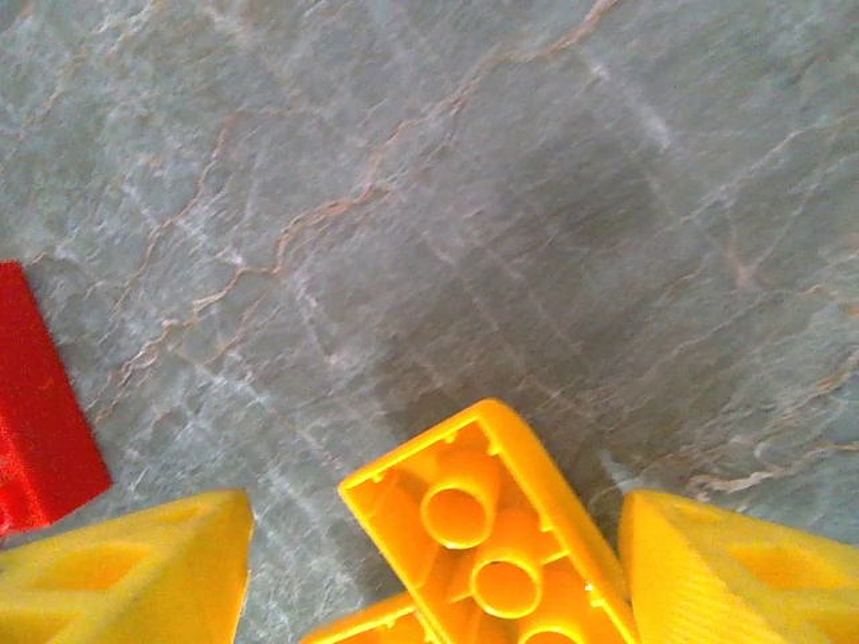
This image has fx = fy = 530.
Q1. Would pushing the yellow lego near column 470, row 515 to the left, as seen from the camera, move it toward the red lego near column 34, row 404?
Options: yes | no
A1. yes

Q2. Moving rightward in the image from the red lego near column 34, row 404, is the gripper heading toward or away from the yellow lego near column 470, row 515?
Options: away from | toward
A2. toward

